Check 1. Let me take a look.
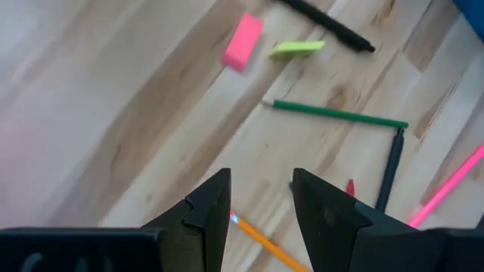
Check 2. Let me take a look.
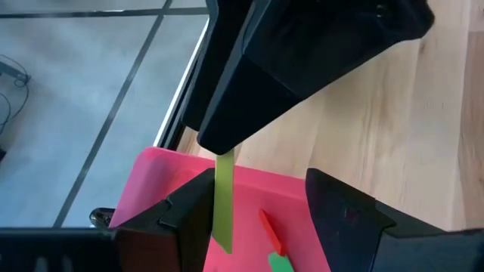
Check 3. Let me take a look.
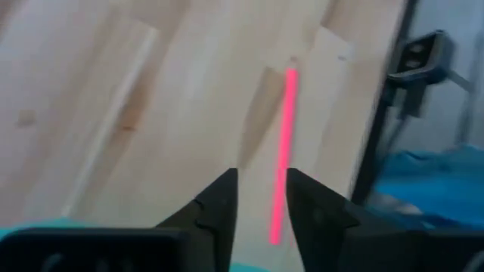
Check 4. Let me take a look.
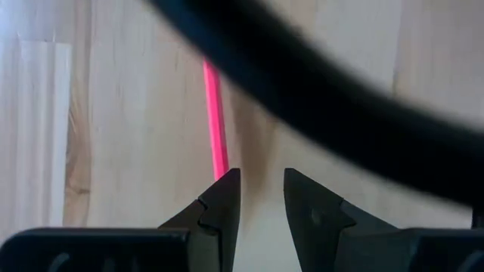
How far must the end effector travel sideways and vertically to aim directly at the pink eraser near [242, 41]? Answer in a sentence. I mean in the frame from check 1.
Correction is 1.2 cm left and 6.2 cm up.
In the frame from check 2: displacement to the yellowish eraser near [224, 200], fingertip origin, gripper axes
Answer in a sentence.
Move 1.7 cm left, 0.0 cm down and 1.5 cm back.
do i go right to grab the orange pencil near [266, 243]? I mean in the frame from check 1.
yes
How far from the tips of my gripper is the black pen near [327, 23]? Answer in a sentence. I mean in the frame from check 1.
I estimate 20.5 cm.
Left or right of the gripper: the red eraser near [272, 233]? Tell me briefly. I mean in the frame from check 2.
Right, as far as I can tell.
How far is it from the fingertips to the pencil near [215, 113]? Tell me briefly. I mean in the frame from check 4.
Close to 4.7 cm.
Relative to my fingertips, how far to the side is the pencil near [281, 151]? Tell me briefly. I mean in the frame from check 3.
2.5 cm right, approximately.
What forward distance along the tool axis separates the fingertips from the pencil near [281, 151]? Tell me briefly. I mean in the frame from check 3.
The pencil near [281, 151]: 11.4 cm.
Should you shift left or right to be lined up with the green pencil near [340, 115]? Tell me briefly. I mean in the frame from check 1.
right
